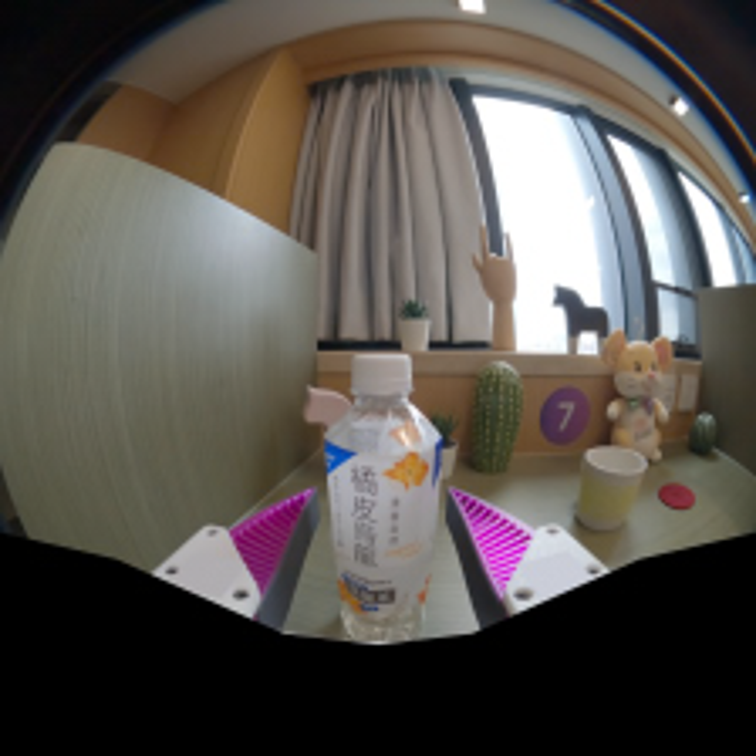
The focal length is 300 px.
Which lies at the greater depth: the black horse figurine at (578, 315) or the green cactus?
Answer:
the black horse figurine
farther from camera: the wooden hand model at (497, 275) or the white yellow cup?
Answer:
the wooden hand model
